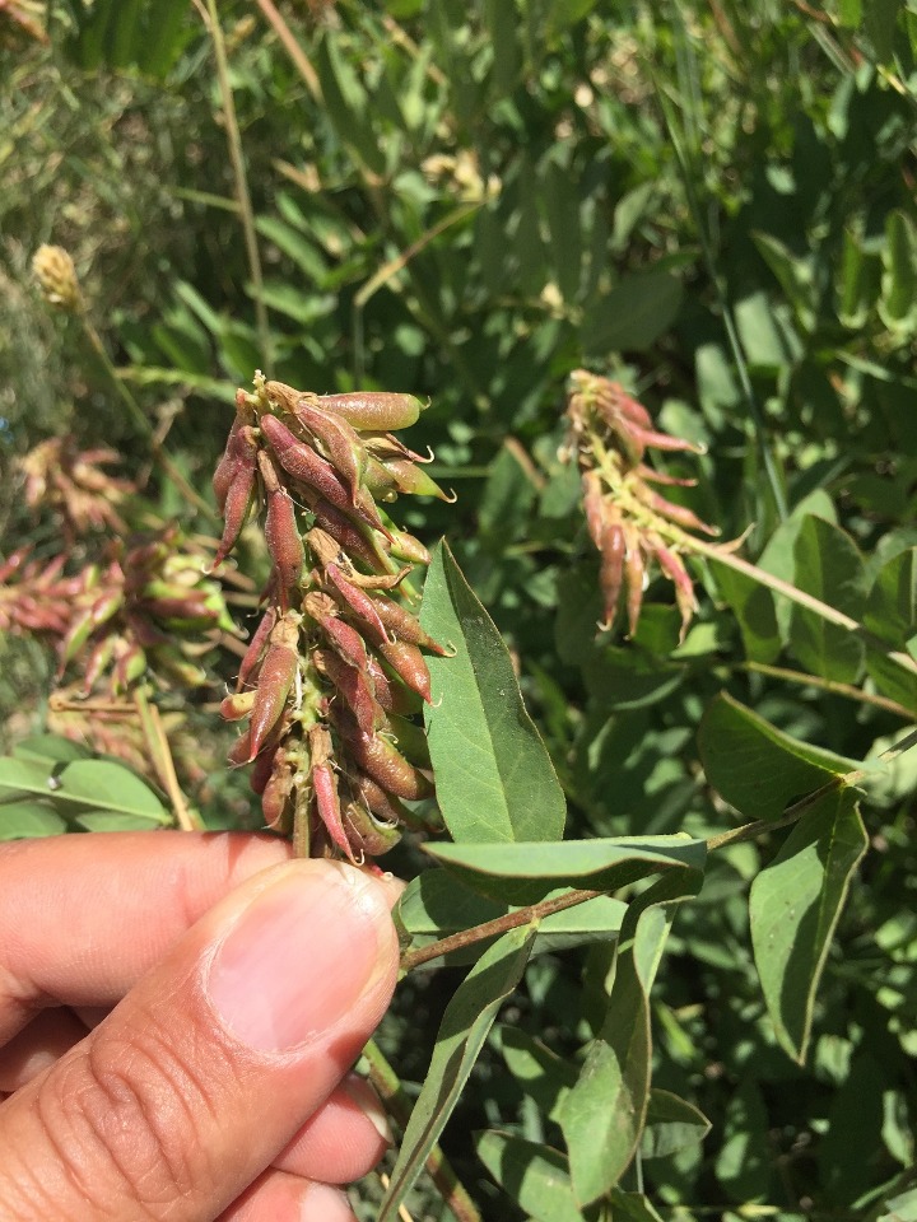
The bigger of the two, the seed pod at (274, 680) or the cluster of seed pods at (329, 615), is the cluster of seed pods.
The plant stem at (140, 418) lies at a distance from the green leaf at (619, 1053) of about sixteen centimetres.
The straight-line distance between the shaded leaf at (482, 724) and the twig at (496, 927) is two centimetres.
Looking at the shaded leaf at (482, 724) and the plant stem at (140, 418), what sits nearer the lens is the shaded leaf.
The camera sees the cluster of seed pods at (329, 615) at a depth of seventeen centimetres.
